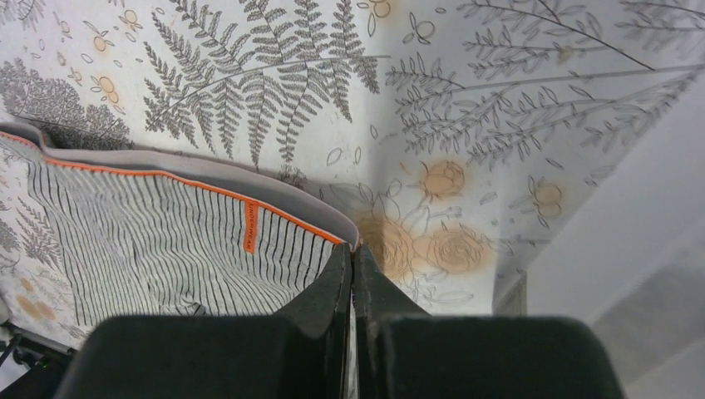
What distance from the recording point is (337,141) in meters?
0.179

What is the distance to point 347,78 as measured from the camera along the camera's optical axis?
16.2 centimetres

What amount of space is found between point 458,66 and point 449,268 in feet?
0.329

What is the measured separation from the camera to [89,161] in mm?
246

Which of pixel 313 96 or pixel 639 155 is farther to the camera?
pixel 313 96

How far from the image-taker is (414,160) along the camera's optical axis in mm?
168

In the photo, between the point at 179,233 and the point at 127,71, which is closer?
the point at 127,71

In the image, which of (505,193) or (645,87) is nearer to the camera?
(645,87)

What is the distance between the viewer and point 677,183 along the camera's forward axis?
0.436ft

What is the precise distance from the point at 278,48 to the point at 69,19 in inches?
5.56

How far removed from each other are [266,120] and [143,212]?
131 millimetres

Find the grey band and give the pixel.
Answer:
(208, 170)

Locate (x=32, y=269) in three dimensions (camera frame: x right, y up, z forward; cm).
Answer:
(-35.4, -7.2, 39.0)

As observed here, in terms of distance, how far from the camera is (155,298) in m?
0.305

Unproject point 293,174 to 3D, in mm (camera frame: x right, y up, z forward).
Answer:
(-34, 16, 198)

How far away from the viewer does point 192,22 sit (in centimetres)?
17.9

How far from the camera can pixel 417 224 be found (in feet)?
0.601

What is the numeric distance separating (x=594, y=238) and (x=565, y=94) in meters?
0.064
